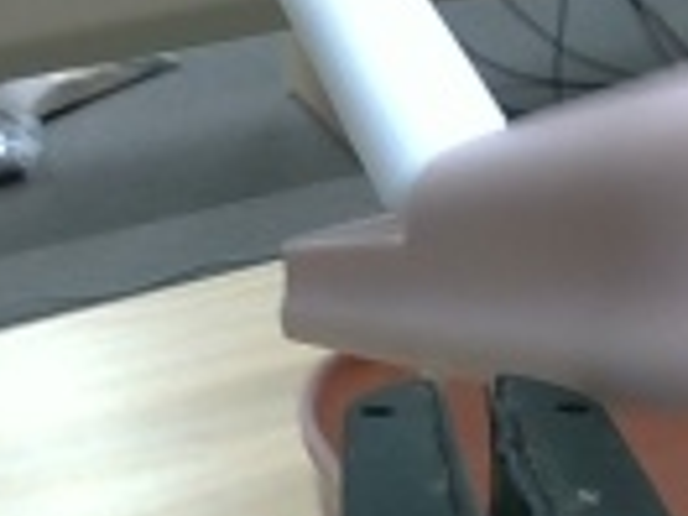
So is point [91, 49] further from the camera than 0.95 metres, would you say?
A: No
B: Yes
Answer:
B: Yes
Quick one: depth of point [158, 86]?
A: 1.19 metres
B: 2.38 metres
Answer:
B: 2.38 metres
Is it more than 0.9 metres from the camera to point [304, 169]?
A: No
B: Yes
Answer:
B: Yes
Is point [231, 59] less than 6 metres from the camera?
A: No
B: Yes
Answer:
B: Yes
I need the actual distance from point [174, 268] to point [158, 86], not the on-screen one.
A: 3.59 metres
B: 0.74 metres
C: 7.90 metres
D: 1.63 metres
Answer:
B: 0.74 metres
